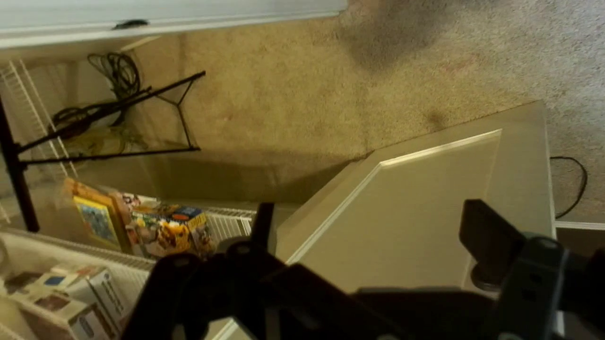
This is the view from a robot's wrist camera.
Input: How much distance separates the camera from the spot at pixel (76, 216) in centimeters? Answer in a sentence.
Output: The range from the camera to the spot at pixel (76, 216) is 176cm.
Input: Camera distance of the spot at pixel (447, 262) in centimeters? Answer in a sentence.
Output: The scene depth at the spot at pixel (447, 262) is 55cm.
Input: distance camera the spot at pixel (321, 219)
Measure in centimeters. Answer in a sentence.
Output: In camera coordinates, the spot at pixel (321, 219) has a depth of 95cm.
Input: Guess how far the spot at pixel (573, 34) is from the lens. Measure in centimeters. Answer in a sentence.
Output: In this image, the depth of the spot at pixel (573, 34) is roughly 103cm.
